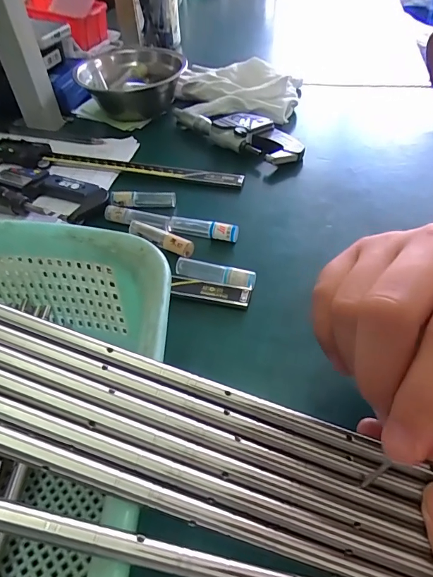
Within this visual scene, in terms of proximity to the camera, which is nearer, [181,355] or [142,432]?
[142,432]

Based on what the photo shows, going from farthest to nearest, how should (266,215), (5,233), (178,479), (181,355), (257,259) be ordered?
1. (266,215)
2. (257,259)
3. (181,355)
4. (5,233)
5. (178,479)

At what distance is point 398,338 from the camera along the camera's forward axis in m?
0.125

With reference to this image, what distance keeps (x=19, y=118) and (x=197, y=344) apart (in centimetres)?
35.5

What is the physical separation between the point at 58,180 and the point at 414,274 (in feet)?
1.073

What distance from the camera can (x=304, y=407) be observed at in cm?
26.2

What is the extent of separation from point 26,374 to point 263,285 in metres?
0.182

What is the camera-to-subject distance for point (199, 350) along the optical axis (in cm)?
27.3

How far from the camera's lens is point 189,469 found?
0.134 meters

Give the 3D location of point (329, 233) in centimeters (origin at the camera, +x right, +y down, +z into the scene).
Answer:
(9.1, -4.4, 32.0)

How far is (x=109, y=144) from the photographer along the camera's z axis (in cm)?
42.2

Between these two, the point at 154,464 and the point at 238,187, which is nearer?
the point at 154,464

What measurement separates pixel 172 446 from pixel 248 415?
0.031 m

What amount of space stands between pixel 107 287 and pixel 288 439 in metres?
0.134

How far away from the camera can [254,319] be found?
27.8cm

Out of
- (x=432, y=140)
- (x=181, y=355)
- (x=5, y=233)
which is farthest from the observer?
(x=432, y=140)

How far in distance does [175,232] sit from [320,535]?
245 millimetres

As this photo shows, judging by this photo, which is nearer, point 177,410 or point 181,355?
point 177,410

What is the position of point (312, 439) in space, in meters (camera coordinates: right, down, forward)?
(0.036, 0.057, 0.150)

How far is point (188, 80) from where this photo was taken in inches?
19.58

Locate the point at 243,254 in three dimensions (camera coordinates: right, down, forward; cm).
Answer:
(2.1, -2.6, 31.3)

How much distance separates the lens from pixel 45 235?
0.219 meters

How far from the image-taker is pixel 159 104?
17.78 inches
